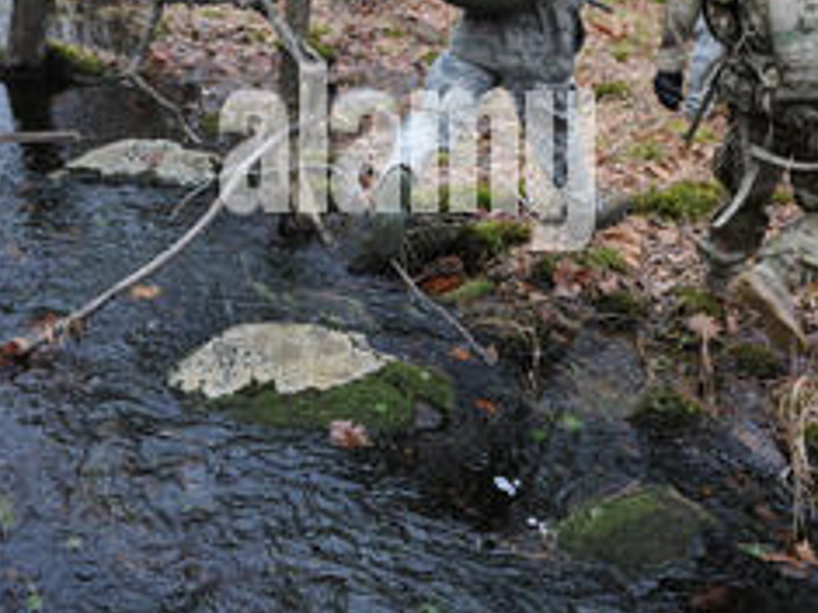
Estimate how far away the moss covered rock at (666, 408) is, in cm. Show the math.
Opposite edges: (631, 414), (703, 414)
Real size ≈ 37.1 cm
Size in the image = 703 - 631 = 72 px
Focal length ≈ 990 px
Depth = focal length · real size / size in the image = 990 · 37.1 / 72 = 510.1 cm
